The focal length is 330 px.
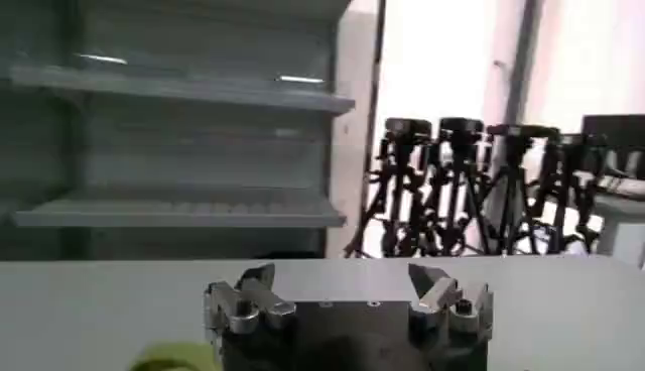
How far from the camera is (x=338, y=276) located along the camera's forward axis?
0.50 meters

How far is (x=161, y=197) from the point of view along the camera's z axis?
1.10 m

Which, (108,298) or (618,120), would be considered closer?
(108,298)

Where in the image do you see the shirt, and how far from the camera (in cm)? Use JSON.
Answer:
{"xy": [166, 356], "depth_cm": 27.9}

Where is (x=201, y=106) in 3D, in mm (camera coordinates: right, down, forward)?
(-457, -311, 1238)

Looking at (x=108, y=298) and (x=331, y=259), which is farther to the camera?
(x=331, y=259)

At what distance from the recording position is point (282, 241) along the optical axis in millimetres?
1360

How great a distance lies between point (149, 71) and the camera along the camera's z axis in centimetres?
121.4

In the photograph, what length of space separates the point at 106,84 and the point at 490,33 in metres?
1.77

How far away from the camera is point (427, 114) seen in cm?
172.2

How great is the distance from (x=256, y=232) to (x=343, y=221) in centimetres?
43.7

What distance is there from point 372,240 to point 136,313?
1176mm

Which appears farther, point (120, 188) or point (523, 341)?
point (120, 188)

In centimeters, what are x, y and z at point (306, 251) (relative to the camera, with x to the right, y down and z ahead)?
(-6.9, 25.5, 137.5)

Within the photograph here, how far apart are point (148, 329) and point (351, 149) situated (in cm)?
115.4

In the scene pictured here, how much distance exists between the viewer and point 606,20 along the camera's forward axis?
5.975ft

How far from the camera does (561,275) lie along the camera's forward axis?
0.56 metres

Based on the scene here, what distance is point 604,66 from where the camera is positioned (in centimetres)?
187.0
